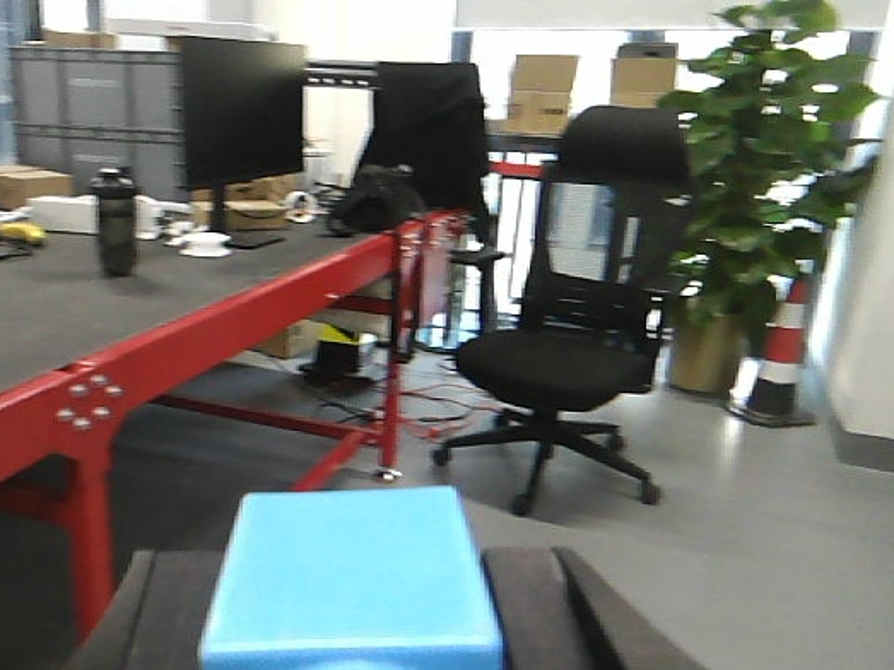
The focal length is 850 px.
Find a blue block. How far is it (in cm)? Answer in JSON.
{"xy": [352, 650], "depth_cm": 8.3}
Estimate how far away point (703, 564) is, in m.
2.063
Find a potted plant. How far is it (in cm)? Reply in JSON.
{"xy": [770, 144], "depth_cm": 271.8}
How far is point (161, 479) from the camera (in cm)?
240.8
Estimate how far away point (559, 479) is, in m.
2.471
